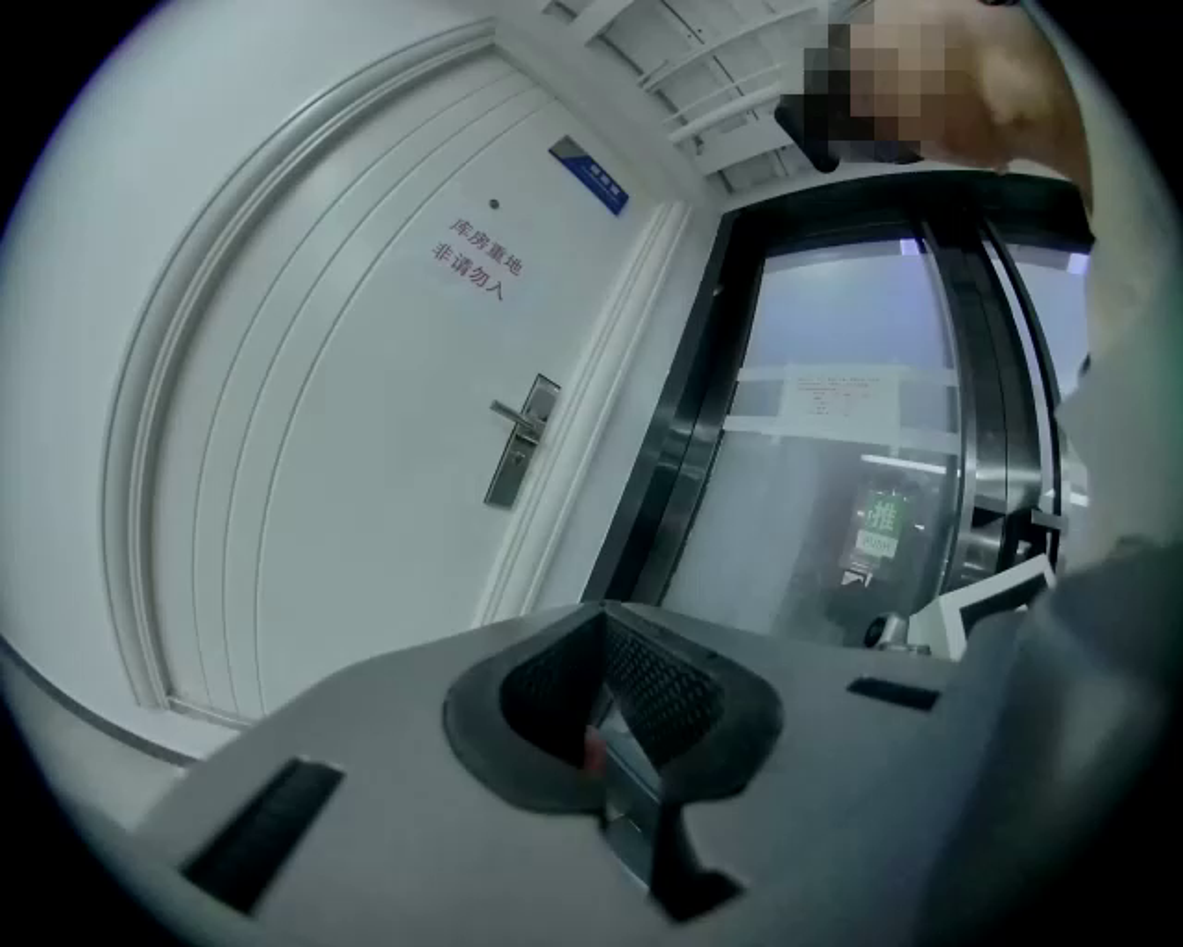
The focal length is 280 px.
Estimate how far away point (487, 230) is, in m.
0.500
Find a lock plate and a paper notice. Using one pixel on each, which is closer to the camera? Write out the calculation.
Lock plate: pixel (522, 439), depth ~ 64.2 cm
Paper notice: pixel (470, 261), depth ~ 49.8 cm
Comparison: 49.8 < 64.2
Closer: paper notice
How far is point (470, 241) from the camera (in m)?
0.486
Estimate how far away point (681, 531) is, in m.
0.786
